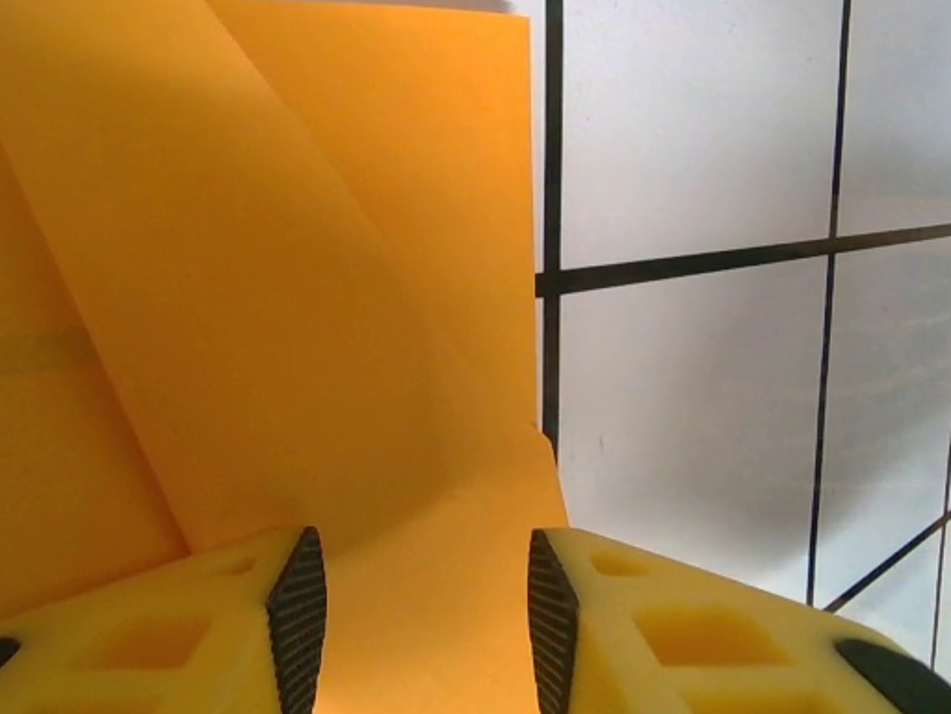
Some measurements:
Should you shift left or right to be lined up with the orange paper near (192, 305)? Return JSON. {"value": "left"}
